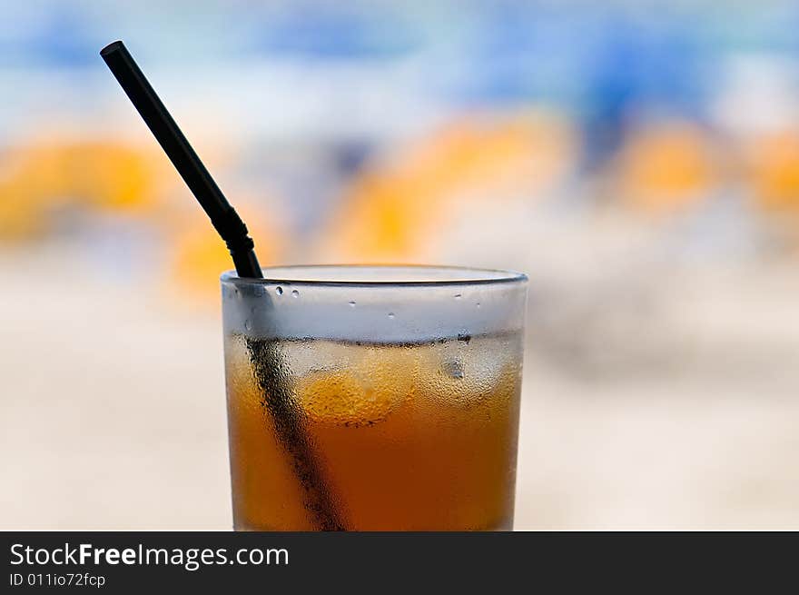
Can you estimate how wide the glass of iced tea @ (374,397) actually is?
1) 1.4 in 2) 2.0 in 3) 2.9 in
3
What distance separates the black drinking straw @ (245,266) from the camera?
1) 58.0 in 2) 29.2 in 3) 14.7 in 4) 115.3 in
3
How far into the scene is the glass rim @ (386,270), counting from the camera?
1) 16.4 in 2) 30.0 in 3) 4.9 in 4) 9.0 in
1
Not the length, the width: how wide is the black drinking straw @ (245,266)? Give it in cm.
0.6 cm
